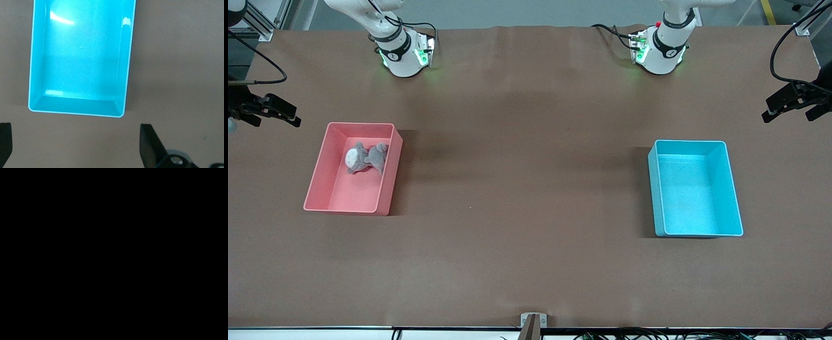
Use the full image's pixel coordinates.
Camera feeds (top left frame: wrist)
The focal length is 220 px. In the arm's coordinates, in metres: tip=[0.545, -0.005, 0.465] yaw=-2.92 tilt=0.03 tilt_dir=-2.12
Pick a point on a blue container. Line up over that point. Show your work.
Blue container: at (37, 51)
Going straight down, the gripper lands at: (82, 64)
Gap right in the picture ≈ -0.118 m
Gap up in the picture ≈ 0.042 m
Picture right, in the arm's axes = (cos(yaw), sin(yaw)) = (cos(-2.92), sin(-2.92)) = (-0.976, -0.220)
Picture up, in the arm's axes = (-sin(yaw), cos(yaw)) = (0.220, -0.976)
Move = gap right × picture right + gap up × picture up = -0.118 × (-0.976, -0.220) + 0.042 × (0.220, -0.976) = (0.124, -0.015) m
Goal = tip + move = (0.545, -0.005) + (0.124, -0.015) = (0.669, -0.020) m
Distance to move = √(0.124² + (-0.015)²) = 0.125 m
Lined up to begin with (within 0.02 m)? 0.125 ≥ 0.02, so no
